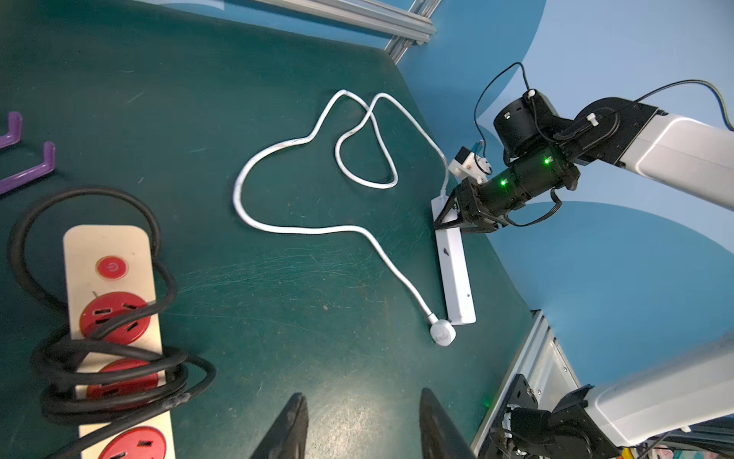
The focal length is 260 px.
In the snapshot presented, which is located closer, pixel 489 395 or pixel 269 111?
pixel 269 111

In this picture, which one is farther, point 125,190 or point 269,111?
point 269,111

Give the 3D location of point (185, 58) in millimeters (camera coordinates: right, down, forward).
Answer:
(-217, -218, 317)

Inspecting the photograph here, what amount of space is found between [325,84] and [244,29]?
0.438ft

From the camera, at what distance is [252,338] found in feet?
0.88

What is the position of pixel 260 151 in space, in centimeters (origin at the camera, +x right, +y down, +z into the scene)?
(-13.3, -11.8, 33.7)

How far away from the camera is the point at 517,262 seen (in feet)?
2.05

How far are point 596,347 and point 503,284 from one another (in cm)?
25.4

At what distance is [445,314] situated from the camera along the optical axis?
0.44 metres

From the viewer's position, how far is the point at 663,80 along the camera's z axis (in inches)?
15.66

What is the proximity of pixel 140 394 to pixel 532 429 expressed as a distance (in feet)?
1.62

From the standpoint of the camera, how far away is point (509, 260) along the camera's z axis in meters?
0.64

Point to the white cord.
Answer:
(318, 229)

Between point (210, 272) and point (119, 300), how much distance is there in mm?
86

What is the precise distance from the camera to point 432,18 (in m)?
0.56

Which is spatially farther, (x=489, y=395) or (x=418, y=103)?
(x=418, y=103)

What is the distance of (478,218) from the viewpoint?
39.9cm

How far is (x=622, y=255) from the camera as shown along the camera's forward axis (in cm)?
50.0
